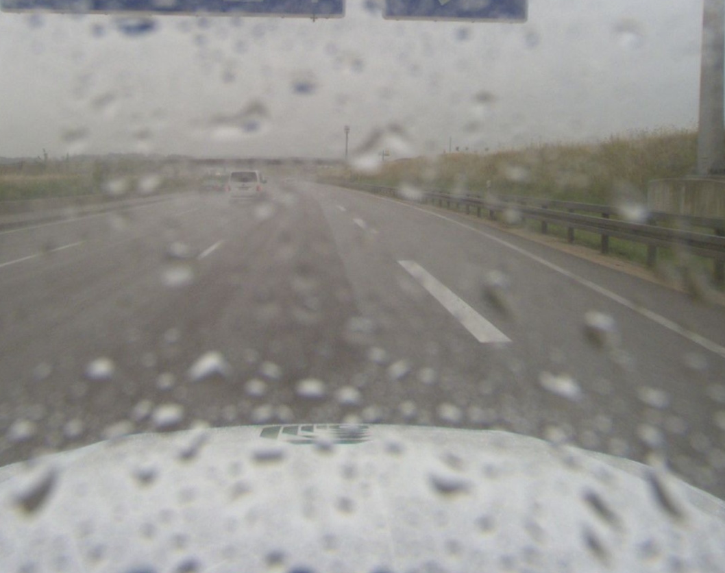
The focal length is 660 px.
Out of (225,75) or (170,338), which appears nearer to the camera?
(170,338)

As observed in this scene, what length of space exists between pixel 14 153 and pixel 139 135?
3.30 meters

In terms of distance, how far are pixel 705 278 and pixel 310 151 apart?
10.3 meters

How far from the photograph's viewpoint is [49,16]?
52.4 ft

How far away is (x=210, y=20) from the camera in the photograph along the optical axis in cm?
1649

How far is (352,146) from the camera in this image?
57.8ft

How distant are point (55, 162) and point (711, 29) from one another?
1799 cm

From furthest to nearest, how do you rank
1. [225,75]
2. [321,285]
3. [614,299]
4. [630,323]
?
[225,75] → [321,285] → [614,299] → [630,323]

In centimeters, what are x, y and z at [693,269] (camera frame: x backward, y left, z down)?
(-1086, -505, -32)

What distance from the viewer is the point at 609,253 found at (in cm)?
1332

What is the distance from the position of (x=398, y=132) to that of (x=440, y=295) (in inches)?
393

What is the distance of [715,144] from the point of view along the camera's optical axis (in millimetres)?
18215

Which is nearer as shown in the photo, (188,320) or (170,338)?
(170,338)

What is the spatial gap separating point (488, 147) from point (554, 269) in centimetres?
770

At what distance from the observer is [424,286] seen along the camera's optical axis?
941 cm

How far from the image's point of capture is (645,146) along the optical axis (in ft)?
89.0

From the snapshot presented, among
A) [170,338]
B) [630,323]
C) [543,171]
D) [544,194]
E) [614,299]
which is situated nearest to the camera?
[170,338]

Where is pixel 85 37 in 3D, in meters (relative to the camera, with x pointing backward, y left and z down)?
(-16.28, 7.38, -6.45)

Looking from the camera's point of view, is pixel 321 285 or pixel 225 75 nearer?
pixel 321 285

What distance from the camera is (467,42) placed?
1722cm

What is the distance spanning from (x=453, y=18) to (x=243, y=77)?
577 cm

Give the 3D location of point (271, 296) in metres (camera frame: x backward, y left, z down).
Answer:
(-8.34, 1.18, 0.11)

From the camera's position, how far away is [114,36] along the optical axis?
643 inches
